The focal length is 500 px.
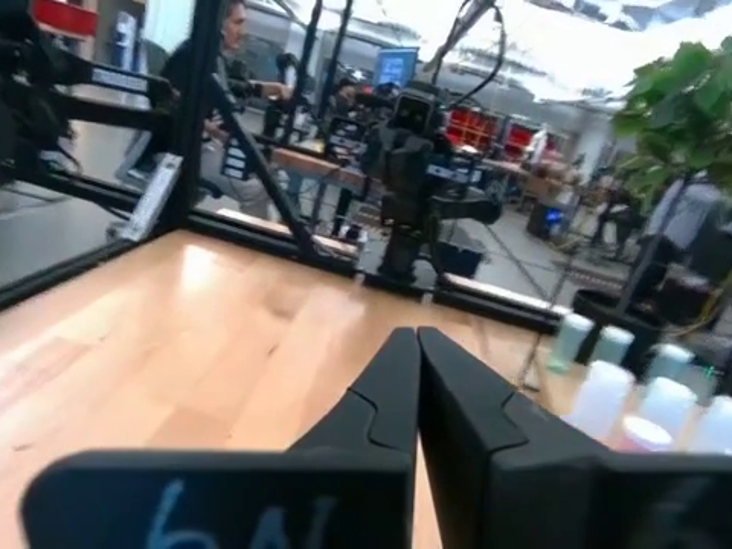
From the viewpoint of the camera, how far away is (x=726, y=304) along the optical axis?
3.237 metres

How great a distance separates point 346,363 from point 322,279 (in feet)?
0.716

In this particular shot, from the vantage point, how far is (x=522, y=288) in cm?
288.6

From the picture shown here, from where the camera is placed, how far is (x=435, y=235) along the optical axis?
732 millimetres

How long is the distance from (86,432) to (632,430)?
355 millimetres

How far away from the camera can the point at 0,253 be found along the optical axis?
0.508 m

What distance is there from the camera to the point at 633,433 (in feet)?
1.033

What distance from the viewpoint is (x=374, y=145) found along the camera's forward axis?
22.68 inches

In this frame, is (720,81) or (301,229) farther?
(301,229)

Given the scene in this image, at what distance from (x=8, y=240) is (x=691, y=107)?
0.727 metres

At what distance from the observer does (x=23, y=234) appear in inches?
22.29

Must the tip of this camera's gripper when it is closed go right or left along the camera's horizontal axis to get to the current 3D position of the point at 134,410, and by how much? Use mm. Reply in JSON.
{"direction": "left", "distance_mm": 177}

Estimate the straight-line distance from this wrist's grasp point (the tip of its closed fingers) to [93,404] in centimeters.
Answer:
32.3

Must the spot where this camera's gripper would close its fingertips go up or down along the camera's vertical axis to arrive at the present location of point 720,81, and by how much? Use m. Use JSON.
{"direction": "up", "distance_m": 0.202}

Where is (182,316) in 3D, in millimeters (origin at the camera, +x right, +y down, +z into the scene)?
(-184, 42, 496)

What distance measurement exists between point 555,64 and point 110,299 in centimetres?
429.1

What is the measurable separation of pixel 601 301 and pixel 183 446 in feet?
1.798

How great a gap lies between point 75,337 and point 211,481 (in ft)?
1.465

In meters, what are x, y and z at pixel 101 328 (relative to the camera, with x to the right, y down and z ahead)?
(-0.234, 0.048, 0.436)

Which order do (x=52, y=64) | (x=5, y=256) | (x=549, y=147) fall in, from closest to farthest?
(x=5, y=256), (x=52, y=64), (x=549, y=147)

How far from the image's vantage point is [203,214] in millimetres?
768

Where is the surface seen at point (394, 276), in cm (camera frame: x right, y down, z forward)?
(4.2, 0.3, 75.4)

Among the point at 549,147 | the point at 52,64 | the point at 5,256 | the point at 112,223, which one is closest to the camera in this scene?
the point at 5,256

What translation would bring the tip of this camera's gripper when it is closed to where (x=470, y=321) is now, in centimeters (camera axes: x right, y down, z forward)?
(14.3, 5.0, 62.2)

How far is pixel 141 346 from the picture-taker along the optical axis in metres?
0.429

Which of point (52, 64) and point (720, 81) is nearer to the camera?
point (720, 81)
